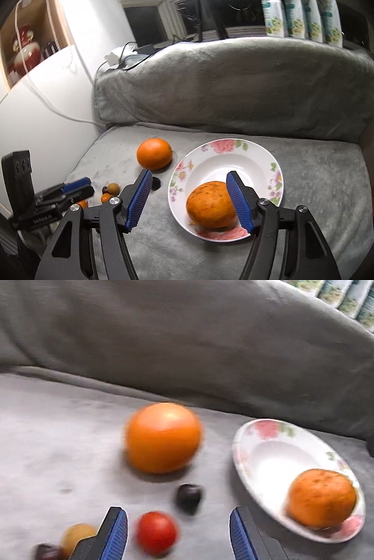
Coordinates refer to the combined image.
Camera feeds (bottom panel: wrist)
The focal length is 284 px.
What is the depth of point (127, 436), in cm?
24.8
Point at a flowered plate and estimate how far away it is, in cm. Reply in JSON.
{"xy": [259, 434], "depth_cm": 33.5}
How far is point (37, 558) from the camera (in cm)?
16.1
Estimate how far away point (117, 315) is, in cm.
28.8
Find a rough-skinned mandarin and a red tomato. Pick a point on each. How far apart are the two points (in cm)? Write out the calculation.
Rough-skinned mandarin: at (322, 499), depth ≈ 22.9 cm
Red tomato: at (156, 533), depth ≈ 19.7 cm
Gap in the image plane ≈ 14.6 cm
Depth gap = 22.9 - 19.7 = 3.2 cm
Straight-line distance = √(gap in the image plane² + depth gap²) = √(14.6² + 3.2²) = 14.9 cm
